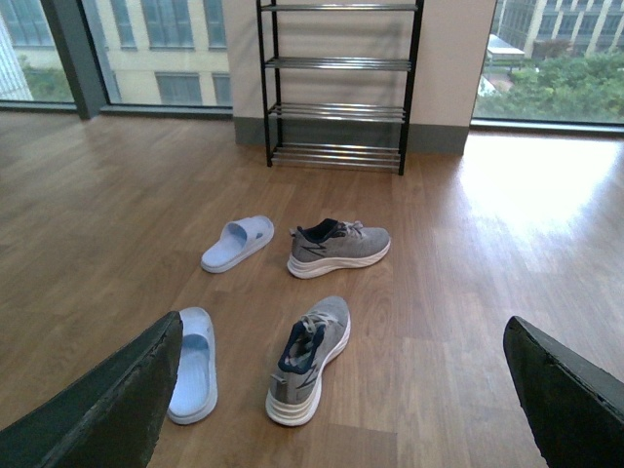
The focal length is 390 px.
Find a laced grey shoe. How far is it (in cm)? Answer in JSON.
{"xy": [319, 336], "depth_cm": 61.7}
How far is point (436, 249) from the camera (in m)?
1.023
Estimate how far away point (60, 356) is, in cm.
72.3
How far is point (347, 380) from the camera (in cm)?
68.2
